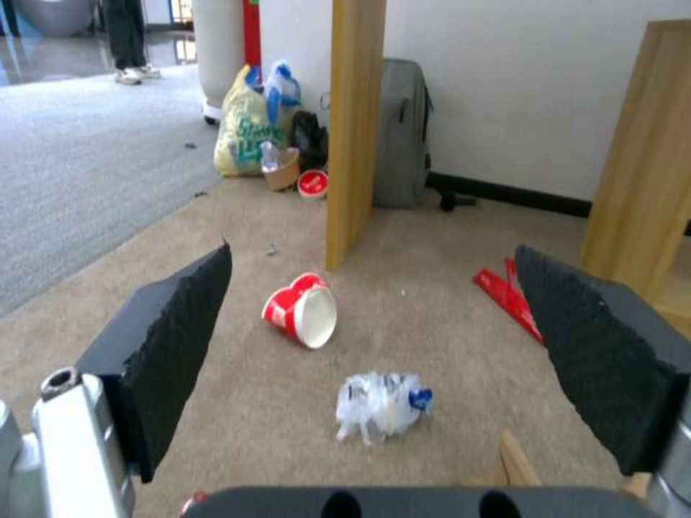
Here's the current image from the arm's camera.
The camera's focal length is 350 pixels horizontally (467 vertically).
Prompt: Camera distance of the spot at (24, 328)? In centimeters, please. Format: JSON
Response: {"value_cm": 68.2}

Prompt: Give the depth of the spot at (237, 200) relative to the camera. In centimeters, please. Format: JSON
Response: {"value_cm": 119.6}

Prompt: From the camera, how far is the spot at (201, 40)? In centimeters, please. Format: JSON
Response: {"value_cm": 170.3}

Prompt: Tell me if the spot at (611, 260) is farther away than the spot at (286, 104). Format: JSON
Response: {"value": false}

Prompt: Tell me how far into the scene the spot at (589, 135) sits, measured from the camera. In centimeters, please. Format: JSON
Response: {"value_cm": 117.6}

